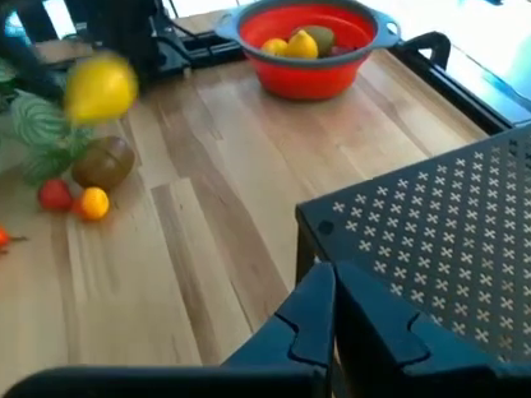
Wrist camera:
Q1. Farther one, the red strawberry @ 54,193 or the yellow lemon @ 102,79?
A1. the red strawberry

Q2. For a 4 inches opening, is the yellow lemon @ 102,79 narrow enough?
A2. yes

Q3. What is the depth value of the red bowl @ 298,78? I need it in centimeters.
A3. approx. 51.9 centimeters

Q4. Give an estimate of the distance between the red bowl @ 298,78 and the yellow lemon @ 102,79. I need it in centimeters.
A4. approx. 28.3 centimeters

